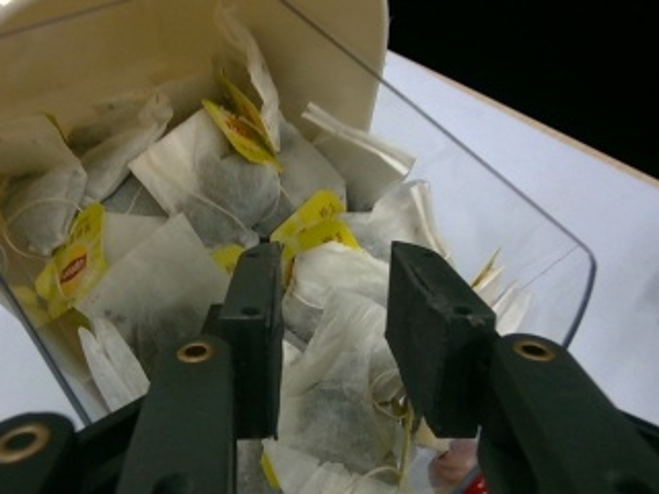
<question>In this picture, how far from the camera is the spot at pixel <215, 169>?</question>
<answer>~144 mm.</answer>
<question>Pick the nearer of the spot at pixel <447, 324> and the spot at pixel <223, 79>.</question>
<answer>The spot at pixel <447, 324>.</answer>
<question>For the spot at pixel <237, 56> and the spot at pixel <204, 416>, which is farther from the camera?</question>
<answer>The spot at pixel <237, 56>.</answer>
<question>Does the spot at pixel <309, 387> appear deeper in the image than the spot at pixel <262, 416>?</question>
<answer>Yep.</answer>
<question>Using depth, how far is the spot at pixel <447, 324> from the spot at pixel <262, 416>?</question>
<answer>~35 mm.</answer>
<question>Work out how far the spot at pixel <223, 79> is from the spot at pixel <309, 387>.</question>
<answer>~115 mm.</answer>
